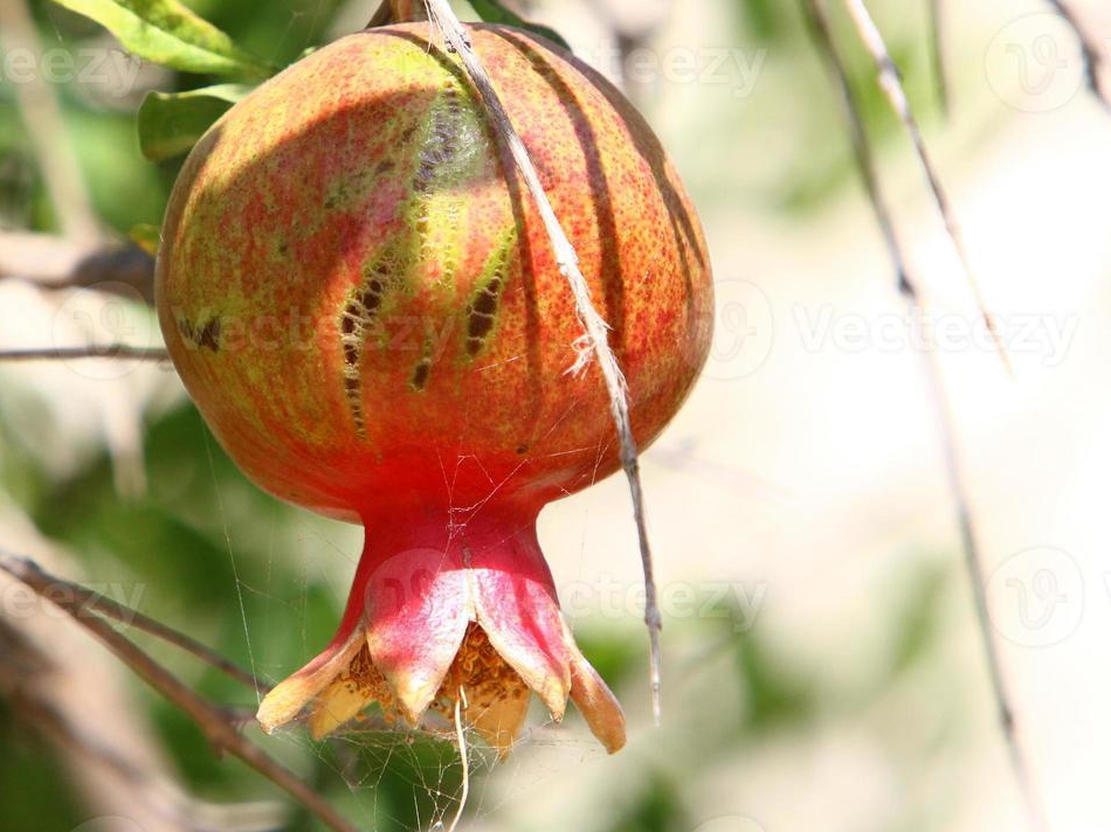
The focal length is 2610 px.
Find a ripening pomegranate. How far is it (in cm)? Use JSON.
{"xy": [430, 349], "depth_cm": 36.4}
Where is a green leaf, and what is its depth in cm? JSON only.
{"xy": [143, 16], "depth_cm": 40.5}
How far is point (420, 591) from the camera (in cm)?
37.7
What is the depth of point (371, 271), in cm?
36.2
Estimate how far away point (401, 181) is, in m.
0.363
